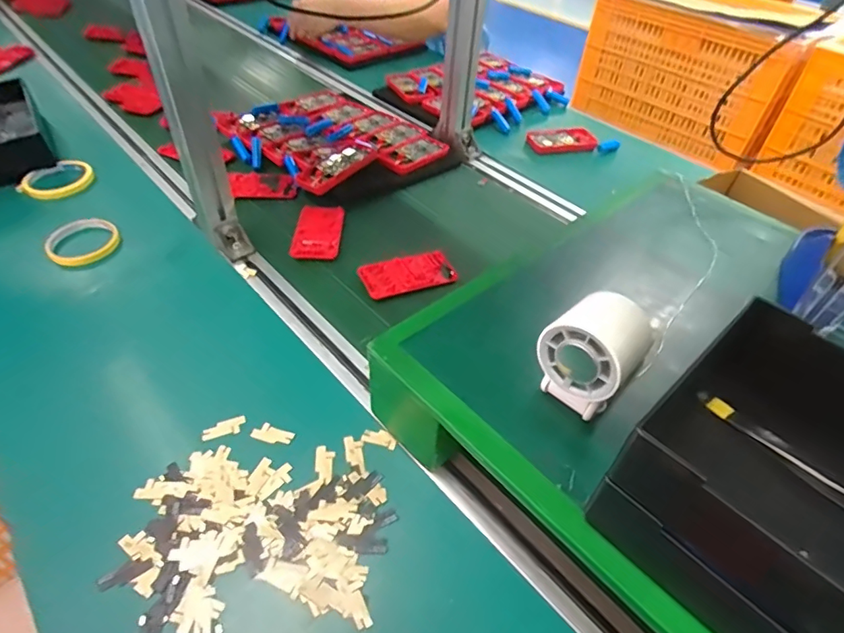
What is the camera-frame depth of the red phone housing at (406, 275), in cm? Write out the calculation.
Edges: (363, 284), (451, 264)
Actual size across the line of sight ≈ 11.9 cm
Size in pixels = √((451 − 363)² + (284 − 264)²) = 90 px
Focal length ≈ 510 px
Depth = focal length × actual size / size in pixels = 510 × 11.9 / 90 = 67.4 cm
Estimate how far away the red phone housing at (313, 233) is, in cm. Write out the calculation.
Edges: (293, 234), (342, 234)
Actual size across the line of sight ≈ 6.9 cm
Size in pixels = 342 − 293 = 49 px
Depth = focal length × actual size / size in pixels = 510 × 6.9 / 49 = 71.8 cm
